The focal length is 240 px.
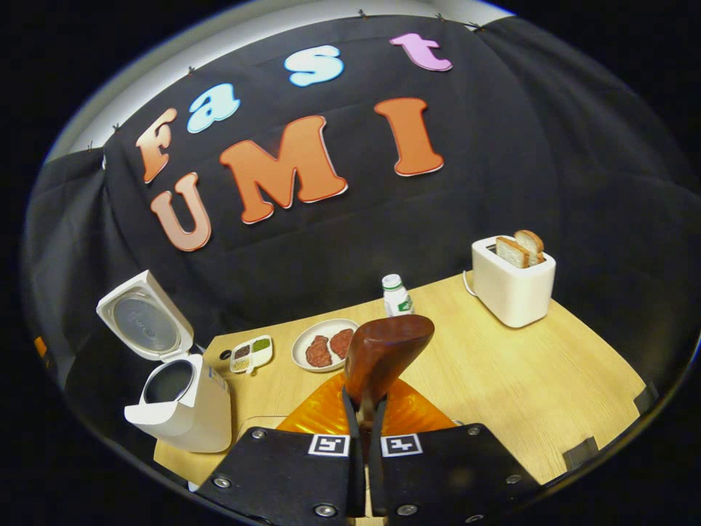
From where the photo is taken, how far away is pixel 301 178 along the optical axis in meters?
0.681

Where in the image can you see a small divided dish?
(250,353)

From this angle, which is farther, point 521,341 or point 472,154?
point 472,154

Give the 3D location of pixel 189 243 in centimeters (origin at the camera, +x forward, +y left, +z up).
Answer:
(77.9, 65.6, 9.3)

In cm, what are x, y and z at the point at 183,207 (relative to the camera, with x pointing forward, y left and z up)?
(71.3, 65.4, 25.1)

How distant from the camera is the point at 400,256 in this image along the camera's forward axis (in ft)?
2.581

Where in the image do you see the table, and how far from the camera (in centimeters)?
[521,379], 28.6 centimeters

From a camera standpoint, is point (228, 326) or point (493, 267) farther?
point (228, 326)

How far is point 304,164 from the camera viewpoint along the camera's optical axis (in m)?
0.661

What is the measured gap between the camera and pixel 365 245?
30.40 inches

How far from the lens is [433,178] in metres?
0.674

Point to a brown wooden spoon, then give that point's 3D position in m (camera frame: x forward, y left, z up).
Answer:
(386, 351), at (0.080, -0.013, -0.037)

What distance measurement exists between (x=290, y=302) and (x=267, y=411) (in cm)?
51.3

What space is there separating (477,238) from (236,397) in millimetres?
964

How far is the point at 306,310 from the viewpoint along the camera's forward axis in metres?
0.885

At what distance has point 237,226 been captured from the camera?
748mm

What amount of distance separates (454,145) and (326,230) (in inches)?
21.41

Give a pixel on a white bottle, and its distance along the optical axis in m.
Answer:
[396,294], 0.462 m

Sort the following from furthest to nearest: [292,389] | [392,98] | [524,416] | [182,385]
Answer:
[392,98]
[292,389]
[182,385]
[524,416]

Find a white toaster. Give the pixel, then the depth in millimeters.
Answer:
(512, 288), 380 millimeters

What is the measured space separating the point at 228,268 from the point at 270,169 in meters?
0.453

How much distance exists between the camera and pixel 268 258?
0.799 m

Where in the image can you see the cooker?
[182,401]
